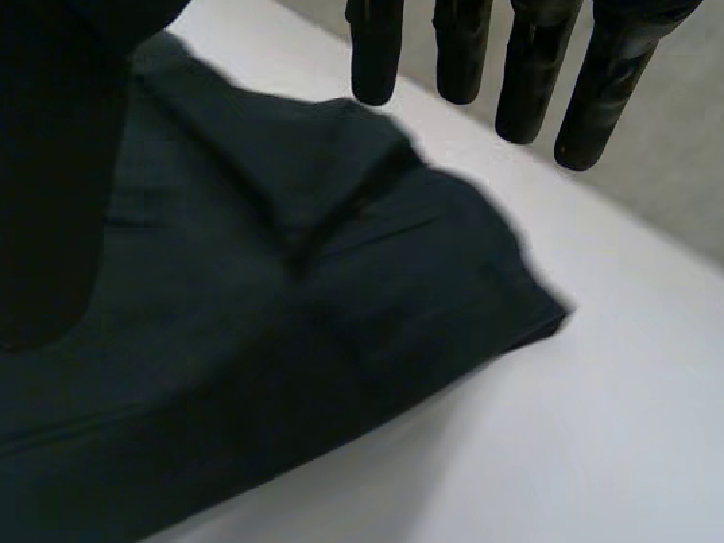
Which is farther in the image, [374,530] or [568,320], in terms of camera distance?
[568,320]

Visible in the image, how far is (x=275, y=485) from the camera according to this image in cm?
20.0

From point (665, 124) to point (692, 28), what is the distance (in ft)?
0.311

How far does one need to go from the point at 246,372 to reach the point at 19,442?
0.087 m

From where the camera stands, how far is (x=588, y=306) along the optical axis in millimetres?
410

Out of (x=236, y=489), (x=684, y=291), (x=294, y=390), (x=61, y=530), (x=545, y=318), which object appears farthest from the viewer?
(x=684, y=291)

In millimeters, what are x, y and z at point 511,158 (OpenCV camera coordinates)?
(176, -133, 630)

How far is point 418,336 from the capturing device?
292 mm

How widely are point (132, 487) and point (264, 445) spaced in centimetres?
5.1

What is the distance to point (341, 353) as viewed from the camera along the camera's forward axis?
26.2 centimetres

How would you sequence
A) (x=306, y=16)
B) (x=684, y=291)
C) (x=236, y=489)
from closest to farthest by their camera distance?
(x=236, y=489), (x=684, y=291), (x=306, y=16)

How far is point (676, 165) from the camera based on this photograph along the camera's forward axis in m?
0.594

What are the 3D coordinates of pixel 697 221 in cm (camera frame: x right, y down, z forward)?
(37.9, -5.6, 60.2)

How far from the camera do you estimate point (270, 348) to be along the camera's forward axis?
0.246 meters

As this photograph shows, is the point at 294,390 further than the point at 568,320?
No

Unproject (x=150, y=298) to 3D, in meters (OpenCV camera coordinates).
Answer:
(-0.098, 0.013, 0.245)

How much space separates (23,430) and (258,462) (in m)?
0.083

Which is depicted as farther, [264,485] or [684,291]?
[684,291]

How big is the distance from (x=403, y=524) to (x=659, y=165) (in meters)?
0.555

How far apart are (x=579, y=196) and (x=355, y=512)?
51.6 centimetres

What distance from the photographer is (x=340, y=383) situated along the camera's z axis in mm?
249

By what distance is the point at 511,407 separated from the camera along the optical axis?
28.5 centimetres

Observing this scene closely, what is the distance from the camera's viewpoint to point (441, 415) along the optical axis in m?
0.261
